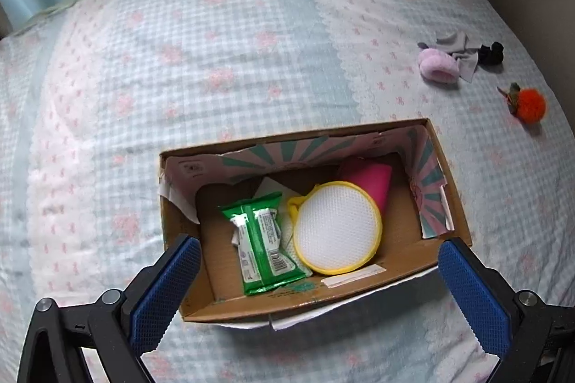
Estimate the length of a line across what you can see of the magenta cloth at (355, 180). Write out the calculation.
Actual span ≈ 6.5 cm
Edges: (337, 176), (388, 190)
Span in the image = √((388 − 337)² + (190 − 176)²) = 53 px
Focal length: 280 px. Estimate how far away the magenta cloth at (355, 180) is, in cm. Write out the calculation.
Distance from the camera = focal length × actual span ÷ span in the image = 280 × 6.5 ÷ 53 = 34.3 cm
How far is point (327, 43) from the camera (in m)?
0.459
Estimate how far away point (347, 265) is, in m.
0.293
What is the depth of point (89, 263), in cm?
27.8
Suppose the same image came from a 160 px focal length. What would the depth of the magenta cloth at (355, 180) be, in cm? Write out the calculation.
Distance from the camera = focal length × actual span ÷ span in the image = 160 × 6.5 ÷ 53 = 19.6 cm
